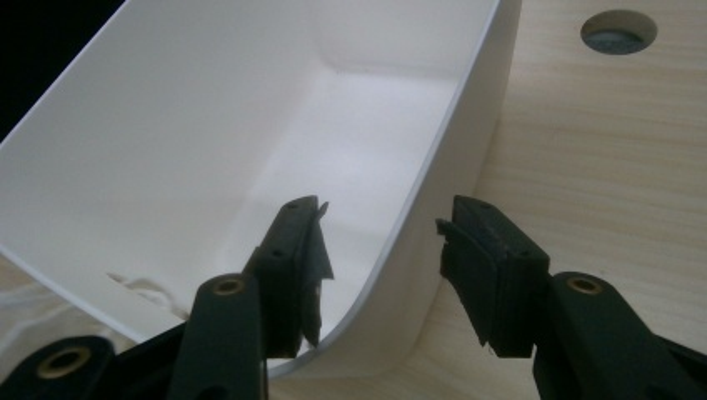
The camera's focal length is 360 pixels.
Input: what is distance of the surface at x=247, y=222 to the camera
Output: 27.7 centimeters
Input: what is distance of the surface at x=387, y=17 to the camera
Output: 28.1 centimeters
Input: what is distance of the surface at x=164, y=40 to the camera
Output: 22.3 centimeters
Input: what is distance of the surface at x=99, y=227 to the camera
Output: 21.2 centimeters
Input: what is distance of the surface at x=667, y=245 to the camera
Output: 20.4 centimeters
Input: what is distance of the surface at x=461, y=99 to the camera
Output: 12.0 centimeters
